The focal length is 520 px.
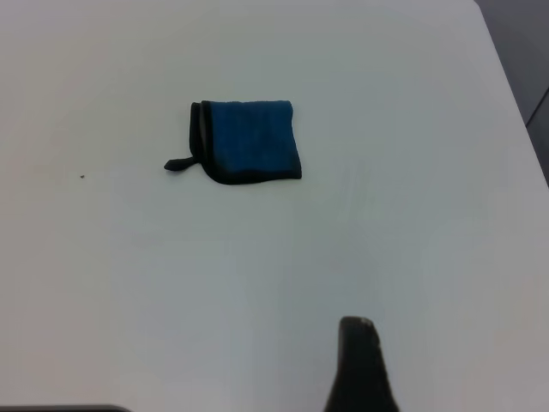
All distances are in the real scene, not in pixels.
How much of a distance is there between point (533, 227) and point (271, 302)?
288 millimetres

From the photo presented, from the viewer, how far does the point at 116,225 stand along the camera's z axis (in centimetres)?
53.5

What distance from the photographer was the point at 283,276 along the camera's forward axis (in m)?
0.510

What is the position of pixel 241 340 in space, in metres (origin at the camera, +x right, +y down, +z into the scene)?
(-0.026, 0.118, 0.476)

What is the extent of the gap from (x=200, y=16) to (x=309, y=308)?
1.437 ft

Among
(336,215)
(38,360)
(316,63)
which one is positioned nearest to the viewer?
(38,360)

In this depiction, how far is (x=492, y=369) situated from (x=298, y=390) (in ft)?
0.575

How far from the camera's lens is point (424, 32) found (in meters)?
0.712

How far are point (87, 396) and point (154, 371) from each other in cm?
5.8

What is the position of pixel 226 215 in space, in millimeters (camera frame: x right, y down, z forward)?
(-46, 5, 546)

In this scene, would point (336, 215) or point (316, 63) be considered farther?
point (316, 63)

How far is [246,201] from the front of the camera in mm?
556

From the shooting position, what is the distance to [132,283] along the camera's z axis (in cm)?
50.2

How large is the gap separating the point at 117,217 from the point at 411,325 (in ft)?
1.017

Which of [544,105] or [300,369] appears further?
[544,105]

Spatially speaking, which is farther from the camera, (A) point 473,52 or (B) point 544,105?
(B) point 544,105

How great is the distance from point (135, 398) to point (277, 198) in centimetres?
23.9

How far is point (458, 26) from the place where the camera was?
721 mm

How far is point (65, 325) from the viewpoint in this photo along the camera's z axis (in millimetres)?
478

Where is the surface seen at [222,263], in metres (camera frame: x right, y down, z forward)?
(-0.047, 0.053, 0.516)

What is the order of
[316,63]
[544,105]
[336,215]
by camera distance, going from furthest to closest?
[544,105] → [316,63] → [336,215]

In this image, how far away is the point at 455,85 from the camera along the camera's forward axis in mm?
659

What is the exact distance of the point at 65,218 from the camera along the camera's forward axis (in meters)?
0.537
